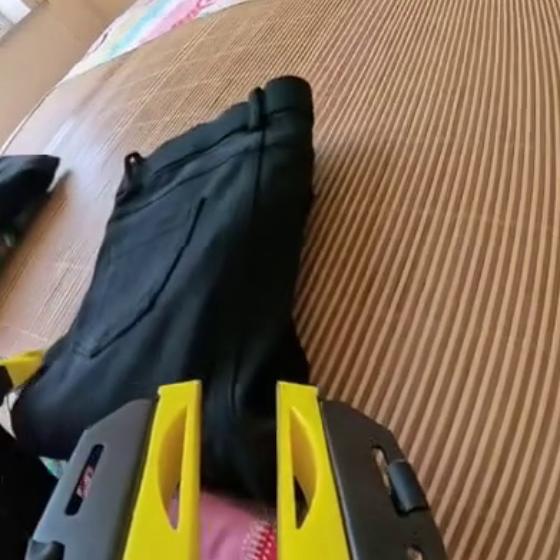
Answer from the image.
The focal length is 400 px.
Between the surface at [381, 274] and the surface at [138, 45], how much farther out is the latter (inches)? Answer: 28.6
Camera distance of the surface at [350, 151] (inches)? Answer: 14.8
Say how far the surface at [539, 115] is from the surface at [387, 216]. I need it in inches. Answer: 7.3
